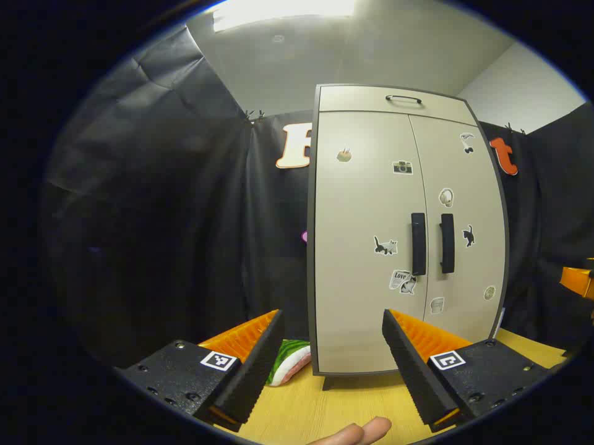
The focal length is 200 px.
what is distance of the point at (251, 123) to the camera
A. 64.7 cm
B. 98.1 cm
B
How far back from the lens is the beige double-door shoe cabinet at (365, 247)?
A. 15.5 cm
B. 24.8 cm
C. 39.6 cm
C
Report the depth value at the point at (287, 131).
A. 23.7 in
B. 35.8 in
B
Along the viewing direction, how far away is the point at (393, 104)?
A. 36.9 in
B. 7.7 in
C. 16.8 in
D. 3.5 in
C
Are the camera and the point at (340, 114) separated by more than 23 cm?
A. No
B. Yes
B
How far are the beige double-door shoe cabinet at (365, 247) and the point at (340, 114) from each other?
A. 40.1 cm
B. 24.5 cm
A
